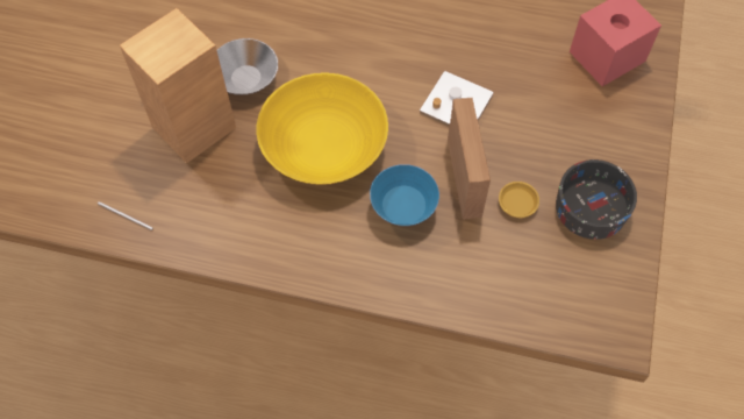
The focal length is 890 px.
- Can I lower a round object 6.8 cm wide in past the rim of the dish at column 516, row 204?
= No.
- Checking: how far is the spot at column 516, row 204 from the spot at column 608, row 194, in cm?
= 12.0
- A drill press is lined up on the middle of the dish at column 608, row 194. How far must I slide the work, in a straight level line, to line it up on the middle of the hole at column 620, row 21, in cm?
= 24.7
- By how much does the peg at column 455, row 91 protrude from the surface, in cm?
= 0.8
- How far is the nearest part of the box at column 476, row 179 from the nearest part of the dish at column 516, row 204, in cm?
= 2.4
